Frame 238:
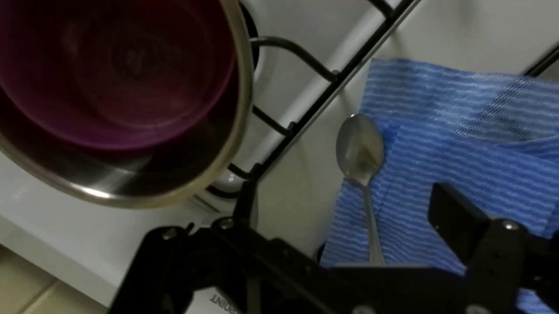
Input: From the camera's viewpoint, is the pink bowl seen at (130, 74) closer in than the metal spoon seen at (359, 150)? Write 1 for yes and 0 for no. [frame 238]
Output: 1
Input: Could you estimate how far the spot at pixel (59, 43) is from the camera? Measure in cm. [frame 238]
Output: 18.0 centimetres.
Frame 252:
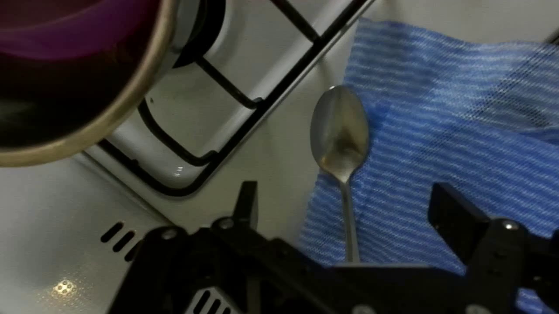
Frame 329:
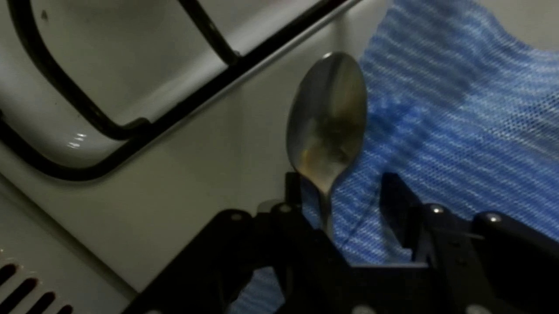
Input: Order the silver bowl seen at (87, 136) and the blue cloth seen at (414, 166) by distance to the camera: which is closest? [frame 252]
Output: The silver bowl.
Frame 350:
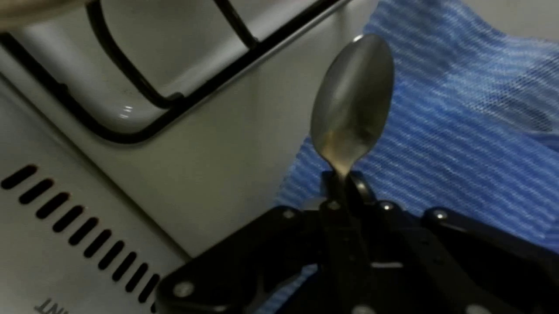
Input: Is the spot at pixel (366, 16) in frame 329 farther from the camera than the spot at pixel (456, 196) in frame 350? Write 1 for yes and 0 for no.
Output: 0
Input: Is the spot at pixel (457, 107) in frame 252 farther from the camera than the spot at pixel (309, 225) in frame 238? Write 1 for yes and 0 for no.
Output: 0
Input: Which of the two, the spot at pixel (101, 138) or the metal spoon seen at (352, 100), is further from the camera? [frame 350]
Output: The spot at pixel (101, 138).
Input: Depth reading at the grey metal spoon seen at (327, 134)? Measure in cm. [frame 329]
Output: 15.0 centimetres.
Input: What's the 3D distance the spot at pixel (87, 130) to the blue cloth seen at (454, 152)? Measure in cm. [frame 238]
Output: 25.5 centimetres.
